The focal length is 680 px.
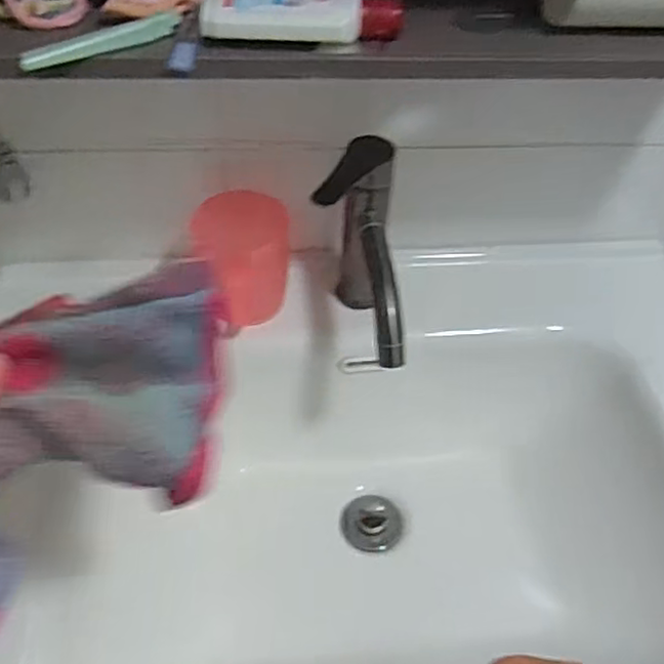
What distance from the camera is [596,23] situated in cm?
47.4

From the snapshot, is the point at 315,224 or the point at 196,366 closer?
the point at 196,366

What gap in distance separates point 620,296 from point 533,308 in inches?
3.53

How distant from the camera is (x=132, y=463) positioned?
0.28 meters

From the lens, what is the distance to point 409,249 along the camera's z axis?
0.77 meters

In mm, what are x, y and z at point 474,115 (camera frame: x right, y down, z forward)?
(151, -229, 700)

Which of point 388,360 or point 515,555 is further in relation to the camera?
point 515,555

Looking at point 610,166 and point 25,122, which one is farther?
point 610,166

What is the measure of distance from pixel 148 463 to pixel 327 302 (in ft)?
1.40

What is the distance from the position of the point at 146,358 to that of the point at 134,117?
1.183 ft

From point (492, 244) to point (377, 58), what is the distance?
34.5cm

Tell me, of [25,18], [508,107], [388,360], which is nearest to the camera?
[25,18]

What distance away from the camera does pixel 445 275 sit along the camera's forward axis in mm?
771

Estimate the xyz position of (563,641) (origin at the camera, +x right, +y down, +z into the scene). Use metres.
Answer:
(0.219, 0.292, 0.653)

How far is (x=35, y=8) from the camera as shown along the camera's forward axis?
1.494 feet

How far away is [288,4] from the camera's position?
1.476 ft

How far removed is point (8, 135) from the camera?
0.58m

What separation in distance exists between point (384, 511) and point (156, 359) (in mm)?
426

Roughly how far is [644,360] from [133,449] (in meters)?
0.54

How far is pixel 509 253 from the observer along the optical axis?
75.6 centimetres

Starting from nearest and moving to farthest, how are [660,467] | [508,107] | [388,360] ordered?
1. [388,360]
2. [660,467]
3. [508,107]

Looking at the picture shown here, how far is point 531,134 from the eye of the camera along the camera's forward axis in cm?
69.7

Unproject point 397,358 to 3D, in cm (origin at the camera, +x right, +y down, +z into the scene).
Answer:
(5.2, 2.0, 54.4)
